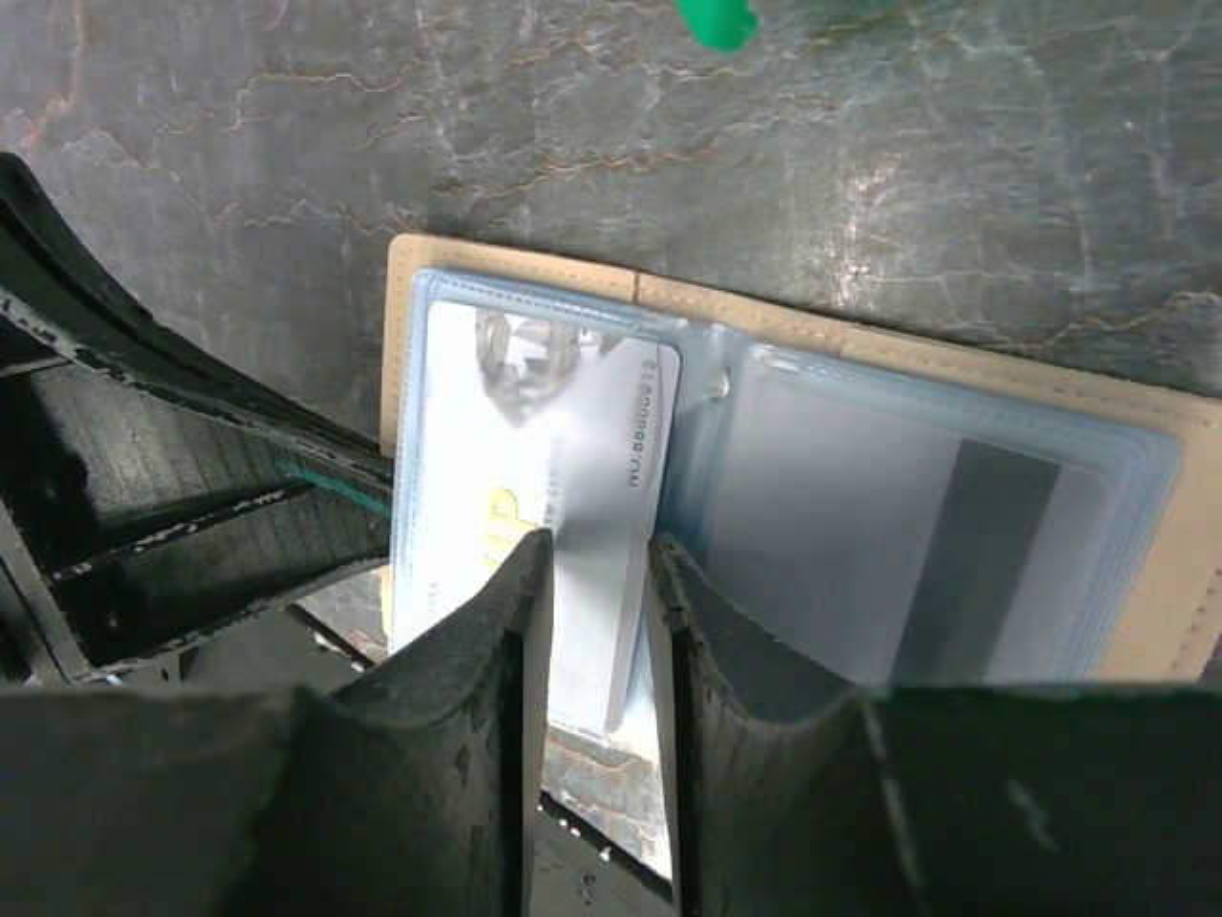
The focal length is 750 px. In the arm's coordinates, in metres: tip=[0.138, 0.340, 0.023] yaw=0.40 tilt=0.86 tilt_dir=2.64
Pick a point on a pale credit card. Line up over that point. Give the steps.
Pale credit card: at (545, 421)
Where the gripper would land: (597, 549)
Offset right in the image ≈ -0.010 m
Offset up in the image ≈ 0.026 m
Image right, in the arm's axes = (cos(yaw), sin(yaw)) = (cos(0.40), sin(0.40)) = (0.921, 0.389)
Image up, in the arm's axes = (-sin(yaw), cos(yaw)) = (-0.389, 0.921)
Move = offset right × image right + offset up × image up = -0.010 × (0.921, 0.389) + 0.026 × (-0.389, 0.921) = (-0.019, 0.020) m
Target = tip + move = (0.138, 0.340) + (-0.019, 0.020) = (0.119, 0.360) m
Length of the move = √((-0.019)² + 0.020²) = 0.028 m
Lined up before moving (within 0.02 m)? 0.028 ≥ 0.02, so no
